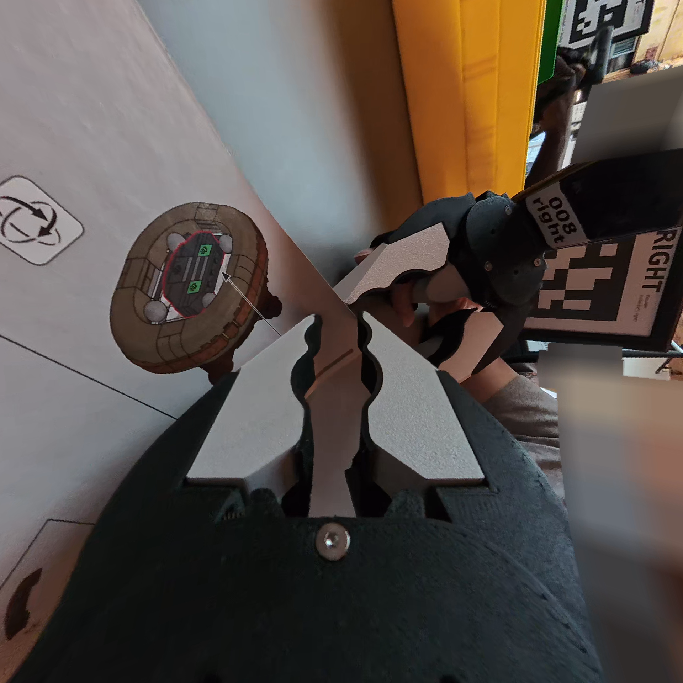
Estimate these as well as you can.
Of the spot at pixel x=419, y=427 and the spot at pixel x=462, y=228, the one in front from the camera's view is the spot at pixel x=419, y=427.
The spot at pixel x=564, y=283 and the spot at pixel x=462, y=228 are 46 centimetres apart.
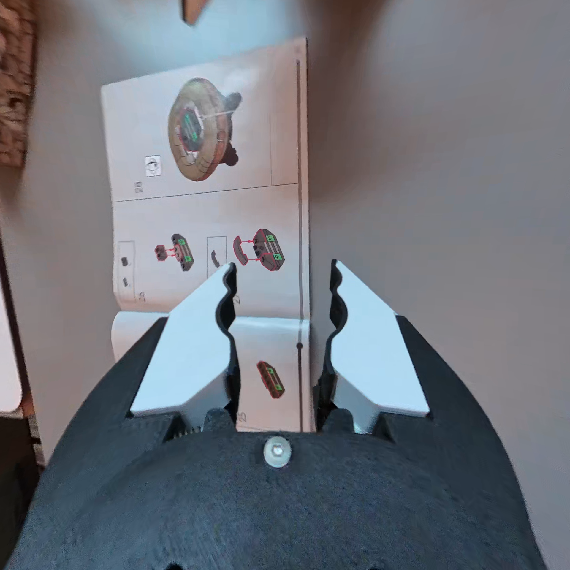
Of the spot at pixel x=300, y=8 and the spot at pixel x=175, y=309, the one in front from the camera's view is the spot at pixel x=175, y=309.
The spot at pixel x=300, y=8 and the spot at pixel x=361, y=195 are 13 centimetres apart.
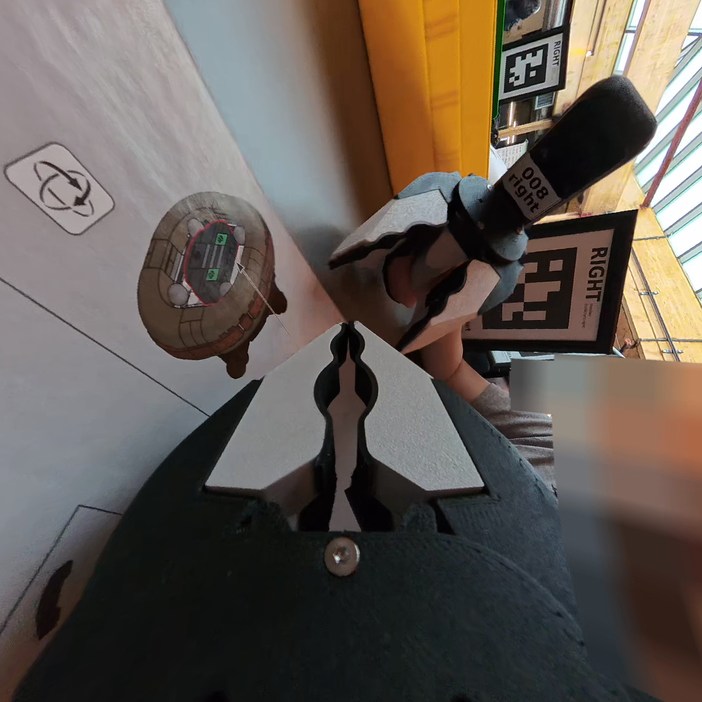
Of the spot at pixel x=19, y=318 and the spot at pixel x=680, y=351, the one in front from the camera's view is the spot at pixel x=19, y=318.
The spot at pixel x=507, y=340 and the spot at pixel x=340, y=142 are 54 centimetres apart.
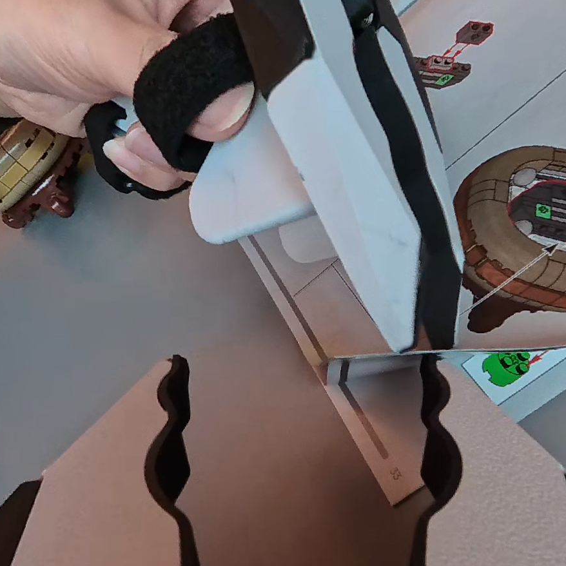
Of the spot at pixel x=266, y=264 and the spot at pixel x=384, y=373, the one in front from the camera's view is the spot at pixel x=384, y=373.
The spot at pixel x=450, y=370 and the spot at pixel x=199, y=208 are 9 centimetres apart.
